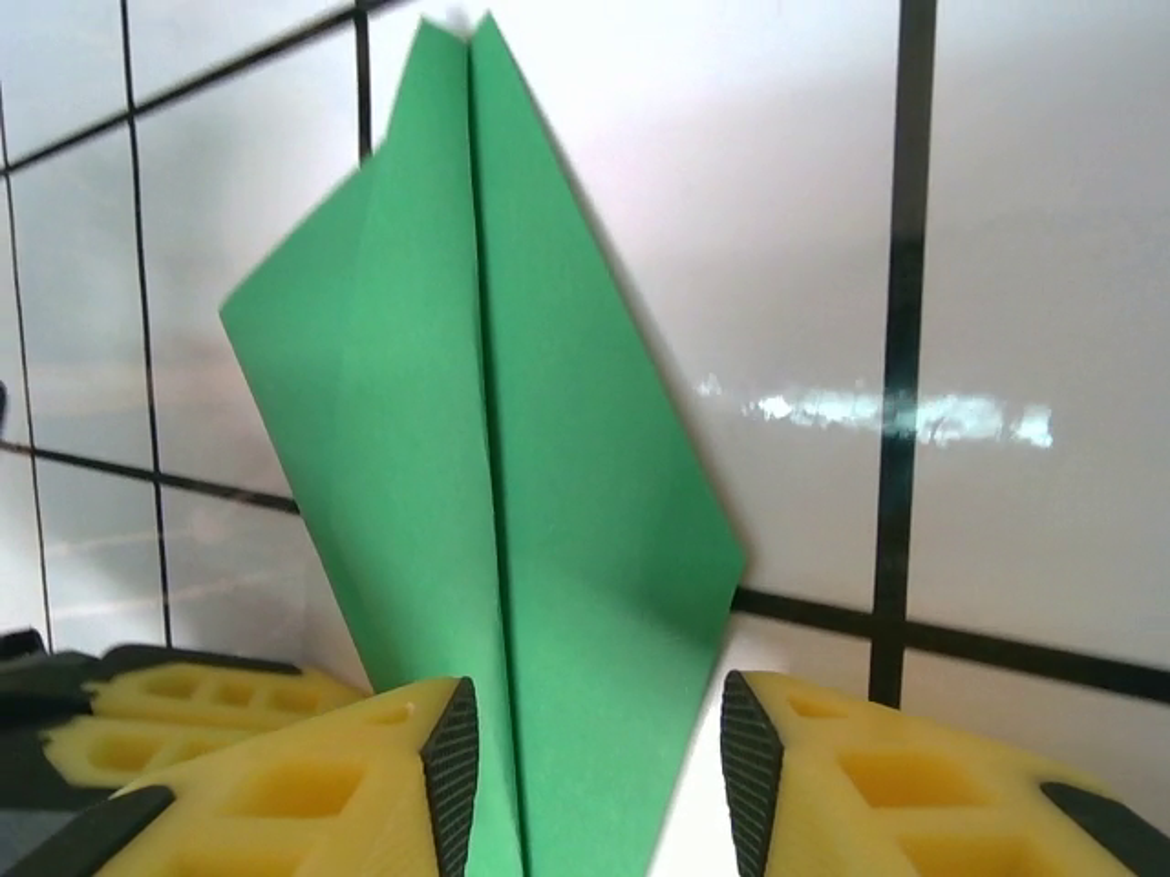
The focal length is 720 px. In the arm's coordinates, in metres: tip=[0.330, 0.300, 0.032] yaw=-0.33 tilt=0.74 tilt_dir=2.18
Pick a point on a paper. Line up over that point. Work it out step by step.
Paper: pixel (445, 437)
Spot straight below the gripper: (676, 668)
Offset right in the picture ≈ -0.042 m
Offset up in the picture ≈ 0.034 m
Picture right, in the arm's axes = (cos(yaw), sin(yaw)) = (cos(-0.33), sin(-0.33)) = (0.946, -0.324)
Picture up, in the arm's axes = (-sin(yaw), cos(yaw)) = (0.324, 0.946)
Move = offset right × picture right + offset up × picture up = -0.042 × (0.946, -0.324) + 0.034 × (0.324, 0.946) = (-0.029, 0.046) m
Goal = tip + move = (0.330, 0.300) + (-0.029, 0.046) = (0.301, 0.346) m
Length of the move = √((-0.029)² + 0.046²) = 0.054 m
Already lined up (within 0.02 m)? 0.054 ≥ 0.02, so no
